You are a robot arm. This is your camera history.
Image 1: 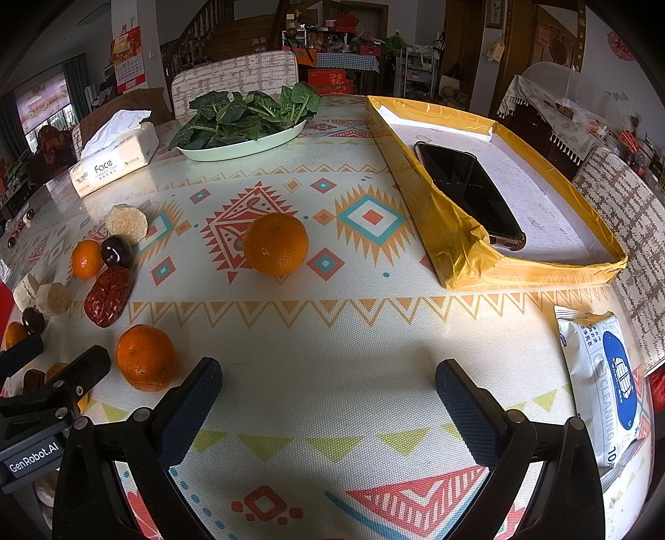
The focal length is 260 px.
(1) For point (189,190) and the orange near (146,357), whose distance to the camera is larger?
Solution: Point (189,190).
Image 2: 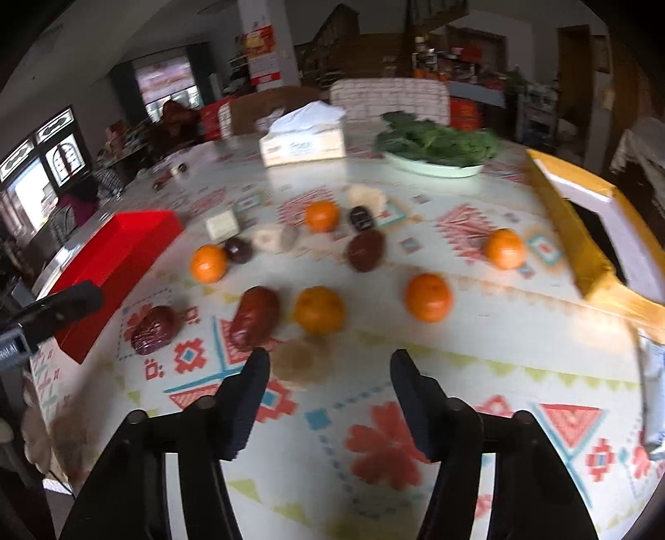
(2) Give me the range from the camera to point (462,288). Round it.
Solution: Approximately 7 inches.
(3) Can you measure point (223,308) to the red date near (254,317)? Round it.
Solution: Approximately 2 inches.
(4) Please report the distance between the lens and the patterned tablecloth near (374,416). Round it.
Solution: Approximately 5 inches.
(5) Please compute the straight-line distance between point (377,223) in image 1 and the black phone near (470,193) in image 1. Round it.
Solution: Approximately 4 inches.
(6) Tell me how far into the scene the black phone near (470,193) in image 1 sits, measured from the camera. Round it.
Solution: Approximately 7 inches.
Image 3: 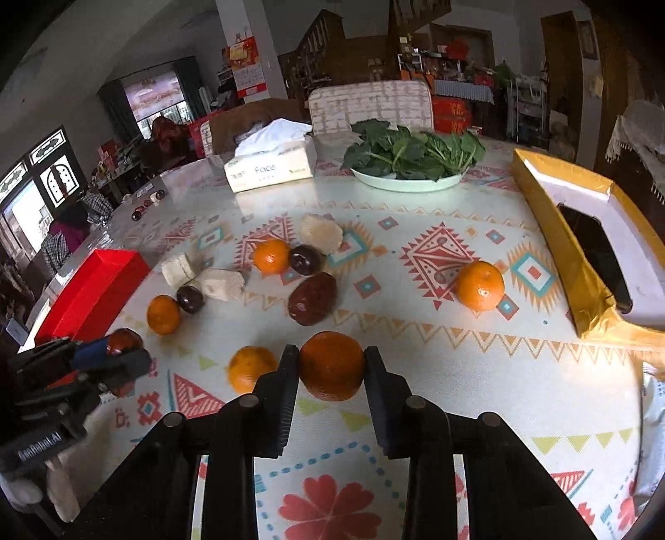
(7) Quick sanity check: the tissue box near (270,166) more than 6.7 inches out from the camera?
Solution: Yes.
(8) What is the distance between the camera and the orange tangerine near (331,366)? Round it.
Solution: Approximately 4 inches.
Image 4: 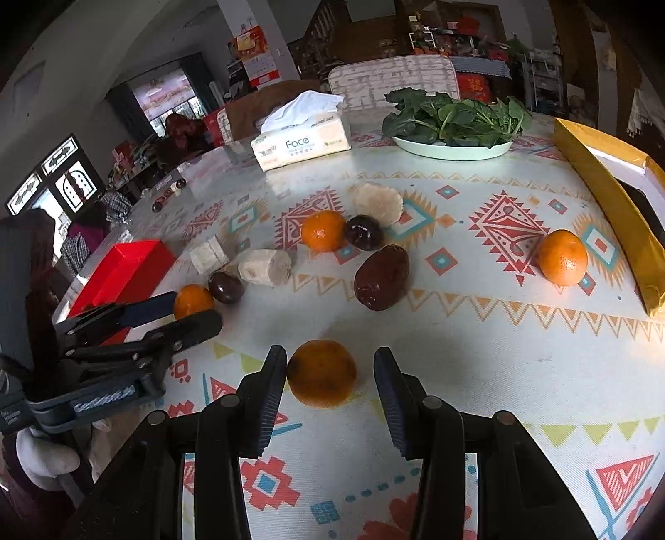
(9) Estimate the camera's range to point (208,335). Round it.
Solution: Approximately 6 inches.
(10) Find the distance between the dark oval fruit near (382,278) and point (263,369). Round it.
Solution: Approximately 3 inches.
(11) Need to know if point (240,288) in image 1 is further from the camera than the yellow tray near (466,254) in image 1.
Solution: Yes.
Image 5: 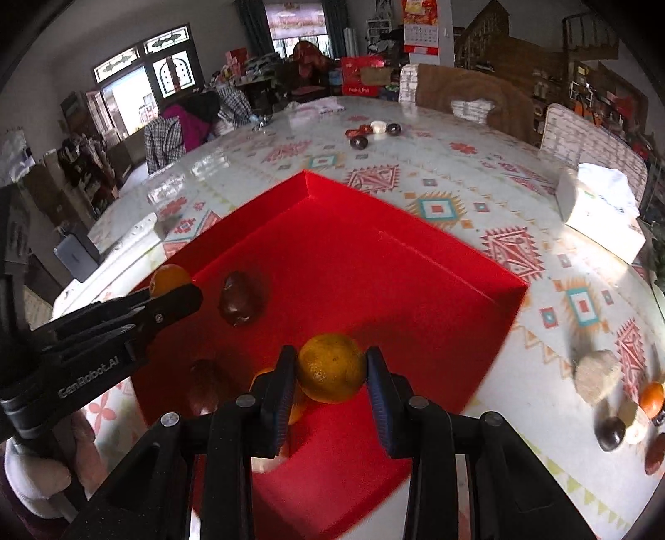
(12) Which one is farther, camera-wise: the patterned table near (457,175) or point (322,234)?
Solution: The patterned table near (457,175).
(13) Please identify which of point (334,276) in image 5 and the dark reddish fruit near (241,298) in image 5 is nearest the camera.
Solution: The dark reddish fruit near (241,298) in image 5.
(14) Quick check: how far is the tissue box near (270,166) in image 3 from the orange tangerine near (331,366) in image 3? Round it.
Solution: Approximately 14 inches.
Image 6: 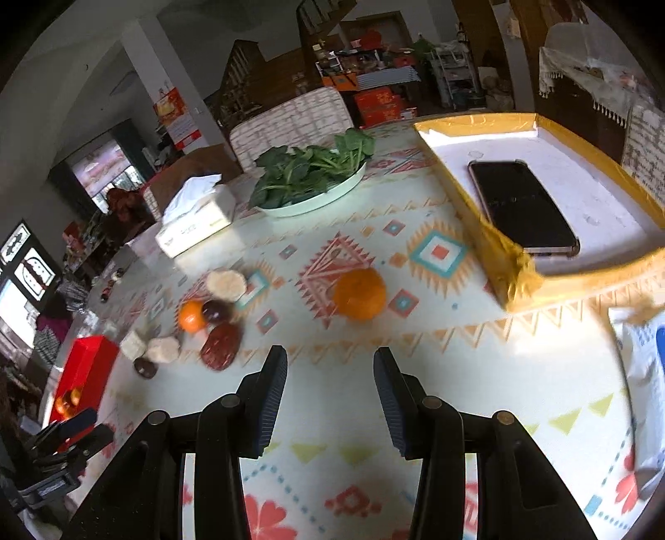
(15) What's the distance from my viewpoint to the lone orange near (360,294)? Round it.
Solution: Approximately 6 inches.
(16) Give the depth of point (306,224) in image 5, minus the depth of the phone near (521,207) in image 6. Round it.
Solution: 3 inches.
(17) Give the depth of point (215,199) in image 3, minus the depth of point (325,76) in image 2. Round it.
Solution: -92 inches.
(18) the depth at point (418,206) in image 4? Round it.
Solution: Approximately 8 inches.
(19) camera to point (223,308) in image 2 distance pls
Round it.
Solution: Approximately 8 inches.
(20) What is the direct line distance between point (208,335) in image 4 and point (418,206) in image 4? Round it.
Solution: Approximately 8 inches.
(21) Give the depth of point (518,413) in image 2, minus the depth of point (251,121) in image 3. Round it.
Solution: -28 inches.
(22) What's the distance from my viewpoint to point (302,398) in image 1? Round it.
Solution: Approximately 4 inches.
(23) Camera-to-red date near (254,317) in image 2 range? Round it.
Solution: Approximately 6 inches.
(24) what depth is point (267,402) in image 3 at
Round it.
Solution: Approximately 3 inches.
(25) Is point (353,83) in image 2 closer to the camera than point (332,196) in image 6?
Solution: No.
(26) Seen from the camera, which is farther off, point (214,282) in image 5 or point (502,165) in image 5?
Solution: Point (502,165) in image 5.
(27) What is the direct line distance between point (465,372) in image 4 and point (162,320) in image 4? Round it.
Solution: Approximately 10 inches.
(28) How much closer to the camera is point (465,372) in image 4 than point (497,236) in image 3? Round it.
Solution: 4 inches.
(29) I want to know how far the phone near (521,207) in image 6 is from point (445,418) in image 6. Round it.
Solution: Approximately 8 inches.
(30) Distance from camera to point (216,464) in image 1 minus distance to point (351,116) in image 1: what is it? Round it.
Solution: Approximately -10 inches.
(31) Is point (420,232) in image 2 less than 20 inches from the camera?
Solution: Yes.
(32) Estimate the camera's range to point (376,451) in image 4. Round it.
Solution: Approximately 4 inches.
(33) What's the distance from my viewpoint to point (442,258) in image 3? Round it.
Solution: Approximately 8 inches.
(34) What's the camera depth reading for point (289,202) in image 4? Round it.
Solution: Approximately 11 inches.
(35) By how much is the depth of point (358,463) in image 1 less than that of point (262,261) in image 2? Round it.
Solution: 6 inches.
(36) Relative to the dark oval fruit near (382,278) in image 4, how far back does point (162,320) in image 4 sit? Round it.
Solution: Approximately 3 inches.
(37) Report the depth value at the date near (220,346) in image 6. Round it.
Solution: Approximately 7 inches.
